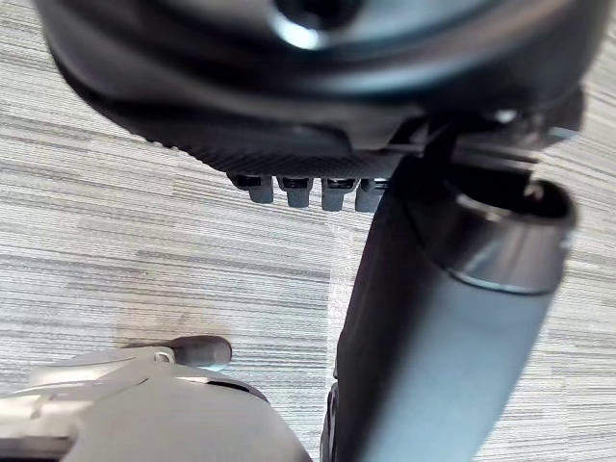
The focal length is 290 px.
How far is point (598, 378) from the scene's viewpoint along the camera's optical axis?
0.745m

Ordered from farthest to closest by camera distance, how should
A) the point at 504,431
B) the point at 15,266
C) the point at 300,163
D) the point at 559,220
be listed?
the point at 504,431
the point at 15,266
the point at 300,163
the point at 559,220

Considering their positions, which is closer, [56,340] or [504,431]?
[56,340]

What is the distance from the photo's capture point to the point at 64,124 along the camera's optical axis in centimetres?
48.8

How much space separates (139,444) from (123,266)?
522 mm

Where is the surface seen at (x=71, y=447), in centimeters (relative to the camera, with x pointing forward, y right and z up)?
(7.1, -6.2, -5.1)

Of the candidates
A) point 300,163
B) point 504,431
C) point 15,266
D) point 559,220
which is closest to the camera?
point 559,220

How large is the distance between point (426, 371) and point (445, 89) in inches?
1.56

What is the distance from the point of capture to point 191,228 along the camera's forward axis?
1.698 feet

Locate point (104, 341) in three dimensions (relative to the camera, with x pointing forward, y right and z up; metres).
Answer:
(0.466, -0.349, -0.155)

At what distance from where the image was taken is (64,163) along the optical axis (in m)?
0.480

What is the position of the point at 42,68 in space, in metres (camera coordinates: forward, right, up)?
(0.490, -0.485, 0.311)

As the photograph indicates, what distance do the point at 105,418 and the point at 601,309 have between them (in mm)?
1110

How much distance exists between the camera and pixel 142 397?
0.080m

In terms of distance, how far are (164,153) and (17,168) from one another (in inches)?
8.78

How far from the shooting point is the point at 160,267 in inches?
19.59

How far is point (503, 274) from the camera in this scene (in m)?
0.036

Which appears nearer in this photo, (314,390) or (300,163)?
(300,163)

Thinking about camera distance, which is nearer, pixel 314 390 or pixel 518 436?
pixel 314 390

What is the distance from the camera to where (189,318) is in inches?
19.62

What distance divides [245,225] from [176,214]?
0.121 meters

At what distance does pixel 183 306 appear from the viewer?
0.499 metres

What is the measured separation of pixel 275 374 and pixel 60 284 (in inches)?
15.17
